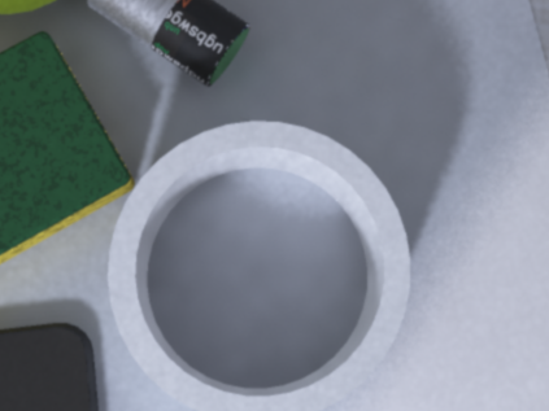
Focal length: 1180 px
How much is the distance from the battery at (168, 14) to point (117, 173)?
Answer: It comes to 5.5 centimeters.
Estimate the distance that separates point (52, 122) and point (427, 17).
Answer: Close to 13.8 centimeters.
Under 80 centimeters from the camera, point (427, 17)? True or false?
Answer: True.
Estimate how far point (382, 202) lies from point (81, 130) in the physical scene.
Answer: That's roughly 10.2 centimeters.
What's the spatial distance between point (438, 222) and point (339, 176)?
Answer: Roughly 6.1 centimeters.
